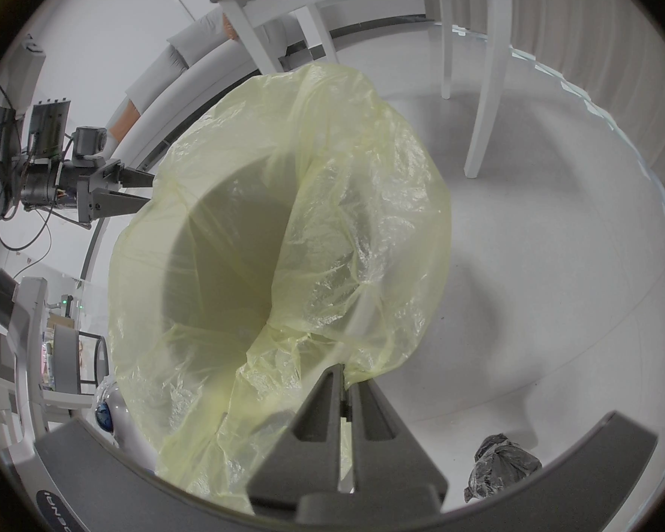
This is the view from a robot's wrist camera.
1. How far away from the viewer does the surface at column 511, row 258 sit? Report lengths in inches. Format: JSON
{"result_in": 10.4}
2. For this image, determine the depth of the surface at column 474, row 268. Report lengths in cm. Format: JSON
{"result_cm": 28.6}
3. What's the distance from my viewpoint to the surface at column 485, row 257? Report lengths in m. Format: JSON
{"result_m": 0.283}
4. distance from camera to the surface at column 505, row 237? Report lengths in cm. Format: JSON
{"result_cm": 27.8}
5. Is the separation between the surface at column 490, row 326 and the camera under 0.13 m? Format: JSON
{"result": false}
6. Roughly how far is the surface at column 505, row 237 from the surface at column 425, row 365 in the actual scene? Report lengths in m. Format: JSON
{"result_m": 0.271}
